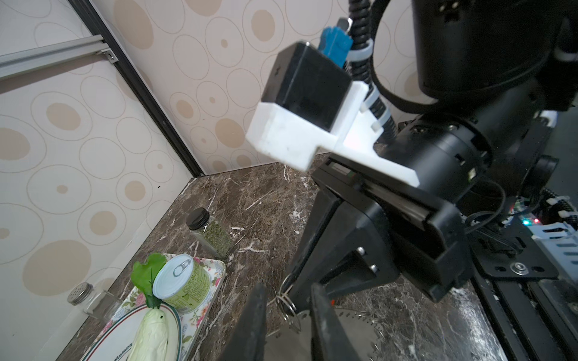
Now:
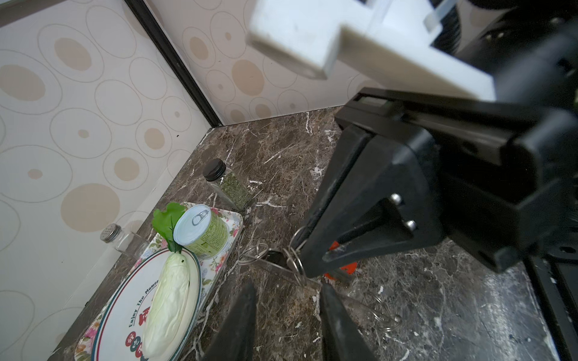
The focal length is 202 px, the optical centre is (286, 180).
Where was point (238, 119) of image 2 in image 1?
[220, 168]
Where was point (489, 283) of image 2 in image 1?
[449, 305]
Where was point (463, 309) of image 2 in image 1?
[431, 334]
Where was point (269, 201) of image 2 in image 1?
[251, 246]
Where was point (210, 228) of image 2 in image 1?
[192, 278]
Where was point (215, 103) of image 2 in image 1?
[198, 155]
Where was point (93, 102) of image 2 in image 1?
[76, 158]
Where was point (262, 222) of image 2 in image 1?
[244, 268]
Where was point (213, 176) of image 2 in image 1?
[196, 224]
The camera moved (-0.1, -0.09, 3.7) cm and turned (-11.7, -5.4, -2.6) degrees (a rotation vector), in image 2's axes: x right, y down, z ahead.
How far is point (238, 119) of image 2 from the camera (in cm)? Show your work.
Same point in image 1: (220, 168)
Lens distortion: small
With the camera's turn undone = (220, 168) rotated by (11.7, 5.4, 2.6) degrees = (240, 124)
Parallax in y = 124 − 119 = 5 px, too small to triangulate
Depth ≈ 75.5 cm
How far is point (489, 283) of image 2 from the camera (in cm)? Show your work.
Same point in image 1: (449, 305)
Lens distortion: small, but non-square pixels can throw off triangulation
Depth ≈ 22.3 cm
